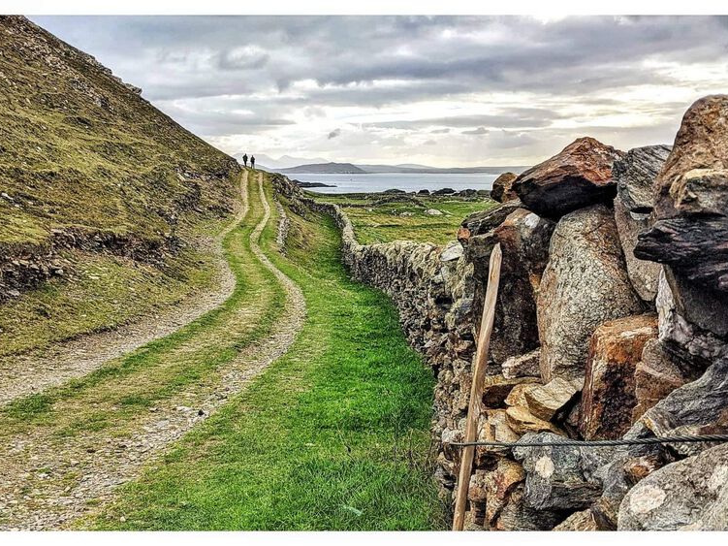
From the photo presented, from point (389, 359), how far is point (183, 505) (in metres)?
11.2

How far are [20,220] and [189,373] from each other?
45.8 feet

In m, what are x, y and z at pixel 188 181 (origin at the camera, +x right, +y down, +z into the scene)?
(-17.52, -9.14, 59.85)

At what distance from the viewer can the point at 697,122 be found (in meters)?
5.75

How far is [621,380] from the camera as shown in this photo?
6469mm

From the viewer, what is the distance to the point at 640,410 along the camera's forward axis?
6.11 m

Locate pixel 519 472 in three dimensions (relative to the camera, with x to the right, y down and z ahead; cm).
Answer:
(202, 260, 749)

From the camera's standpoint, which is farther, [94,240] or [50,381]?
[94,240]

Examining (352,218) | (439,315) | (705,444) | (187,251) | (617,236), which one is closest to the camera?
(705,444)

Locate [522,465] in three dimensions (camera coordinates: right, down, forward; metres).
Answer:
(2.07, 2.52, 7.54)

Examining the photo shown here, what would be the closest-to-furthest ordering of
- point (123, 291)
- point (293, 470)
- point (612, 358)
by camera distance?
point (612, 358) < point (293, 470) < point (123, 291)

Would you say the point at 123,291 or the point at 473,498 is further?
the point at 123,291

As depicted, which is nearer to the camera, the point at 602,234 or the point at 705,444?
the point at 705,444

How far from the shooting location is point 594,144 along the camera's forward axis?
8.20 m

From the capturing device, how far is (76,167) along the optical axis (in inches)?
1605

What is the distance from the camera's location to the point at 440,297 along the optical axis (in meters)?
17.6

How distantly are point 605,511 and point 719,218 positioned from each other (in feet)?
9.84

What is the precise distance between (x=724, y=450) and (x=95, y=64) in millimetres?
88809

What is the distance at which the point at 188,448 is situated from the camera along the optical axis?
1451cm

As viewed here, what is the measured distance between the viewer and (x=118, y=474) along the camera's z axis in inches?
519

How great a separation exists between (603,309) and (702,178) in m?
2.67

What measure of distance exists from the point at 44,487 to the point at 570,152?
12125 mm

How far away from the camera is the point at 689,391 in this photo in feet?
17.7
